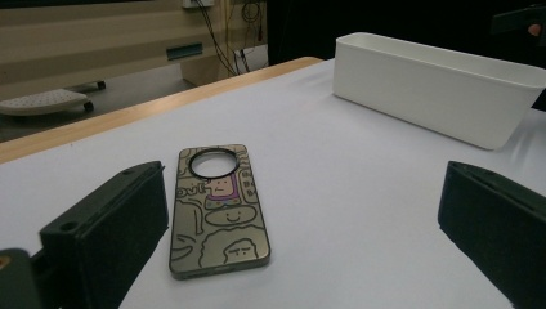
[request] Guess how far the phone case at <219, 209> is from the lens. (in mm)
[reply] Around 256 mm.
[request] What distance is the spot at <130, 147> from the camera at? (in mm)
[reply] Around 350 mm.
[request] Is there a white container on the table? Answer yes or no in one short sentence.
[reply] Yes, there is a white container on the table.
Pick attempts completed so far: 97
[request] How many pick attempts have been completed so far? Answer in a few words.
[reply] 97 pick attempts
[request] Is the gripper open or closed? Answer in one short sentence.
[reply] The gripper is open.
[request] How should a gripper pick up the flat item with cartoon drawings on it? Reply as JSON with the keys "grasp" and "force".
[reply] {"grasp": "pinch across the two long side edges", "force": "gentle"}
[request] How far from the phone case at <219, 209> is the spot at <238, 262>? (in mm)
[reply] Around 58 mm.
